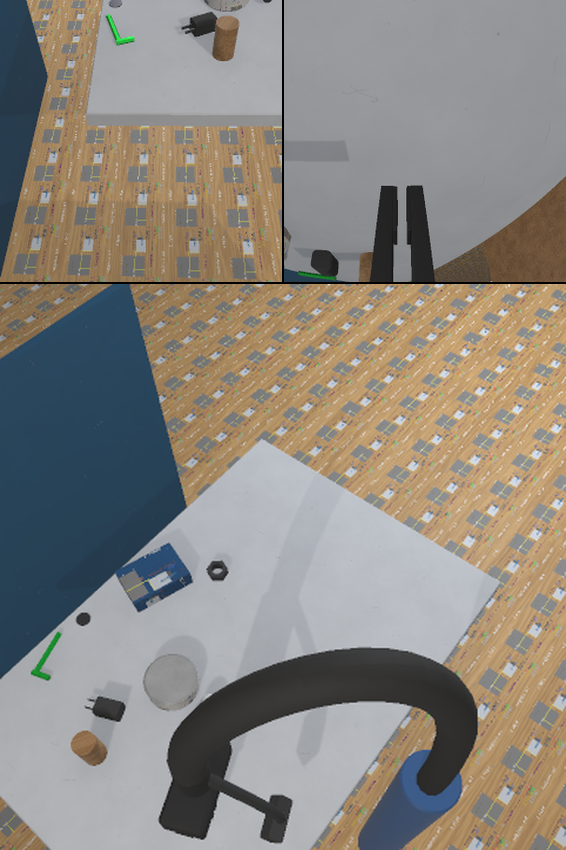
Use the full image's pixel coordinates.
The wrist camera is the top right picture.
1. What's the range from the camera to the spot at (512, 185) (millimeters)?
177 millimeters
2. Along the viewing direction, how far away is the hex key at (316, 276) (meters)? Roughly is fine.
0.32 meters
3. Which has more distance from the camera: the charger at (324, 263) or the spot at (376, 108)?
the charger at (324, 263)
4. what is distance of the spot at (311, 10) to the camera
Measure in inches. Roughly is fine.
3 inches
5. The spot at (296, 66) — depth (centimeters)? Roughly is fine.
8 centimeters
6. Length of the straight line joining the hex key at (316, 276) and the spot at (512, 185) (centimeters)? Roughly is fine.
39 centimeters
